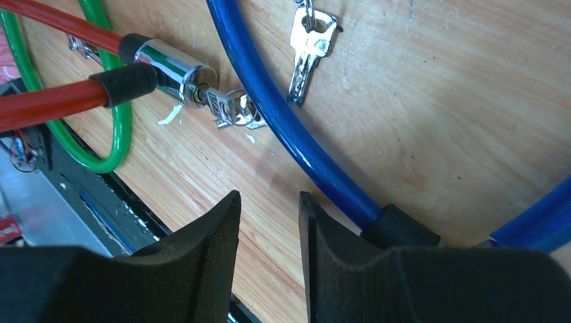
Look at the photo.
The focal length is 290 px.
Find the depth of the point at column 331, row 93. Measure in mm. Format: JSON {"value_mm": 123}
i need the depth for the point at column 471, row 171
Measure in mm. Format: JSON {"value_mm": 102}
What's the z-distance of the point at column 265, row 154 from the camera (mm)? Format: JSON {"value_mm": 157}
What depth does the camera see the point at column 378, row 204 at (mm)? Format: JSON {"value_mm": 120}
